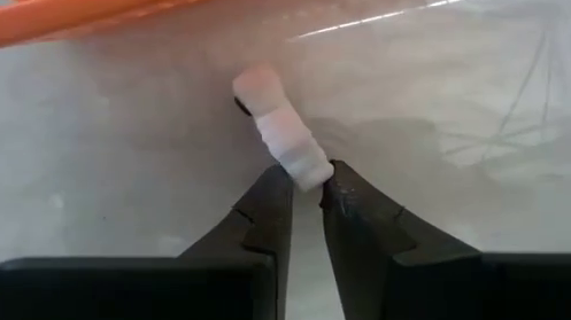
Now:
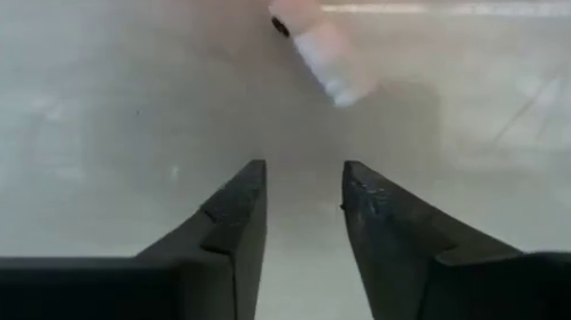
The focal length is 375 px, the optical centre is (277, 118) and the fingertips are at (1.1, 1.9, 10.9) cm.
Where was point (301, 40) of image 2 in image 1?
[262, 124]
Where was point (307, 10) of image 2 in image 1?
[268, 94]
